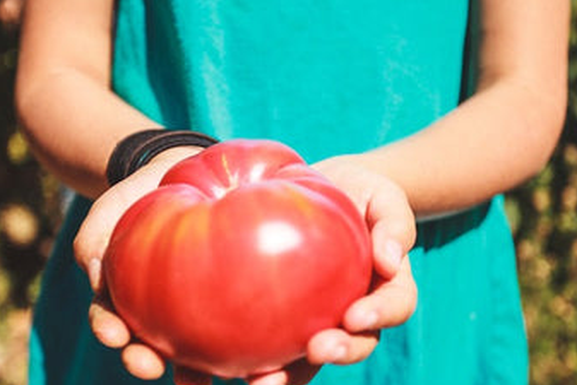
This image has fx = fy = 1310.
**Question:** Give the 3D distance separating the point at (50, 5) and the black bracelet at (149, 149).
**Answer:** Straight line: 11.9 centimeters.

**Question:** Between the point at (196, 94) and the ripe red tomato at (238, 260), what's the distance?
**Answer:** Somewhere around 16.8 centimeters.

**Question:** What's the range from the camera to the ripe red tomato?
**Answer:** It's roughly 60.2 centimeters from the lens.

**Question:** Less than 40 centimeters between the lens and the point at (363, 103)? Write 1 for yes and 0 for no.
**Answer:** 0

**Question:** How far do you reckon the point at (363, 103) is from the point at (480, 185)?
**Answer:** About 8.7 centimeters apart.

**Question:** i need the depth for the black bracelet
**Answer:** That's 68.0 centimeters.

**Question:** What depth does the camera see the point at (50, 5) at?
**Answer:** About 73.7 centimeters from the camera.

